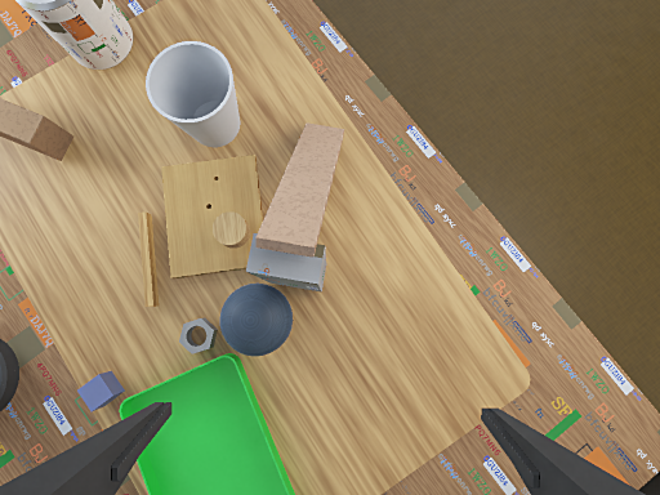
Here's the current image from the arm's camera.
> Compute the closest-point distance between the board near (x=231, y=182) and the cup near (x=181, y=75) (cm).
1.6 cm.
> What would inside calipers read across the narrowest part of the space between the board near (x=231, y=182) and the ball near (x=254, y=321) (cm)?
2.6 cm.
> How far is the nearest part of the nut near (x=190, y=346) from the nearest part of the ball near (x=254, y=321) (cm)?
1.6 cm.
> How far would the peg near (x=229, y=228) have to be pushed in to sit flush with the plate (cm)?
2.4 cm.
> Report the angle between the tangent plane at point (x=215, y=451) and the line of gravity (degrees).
90 degrees.
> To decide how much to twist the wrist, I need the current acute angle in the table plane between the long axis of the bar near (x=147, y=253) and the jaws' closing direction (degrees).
81 degrees.
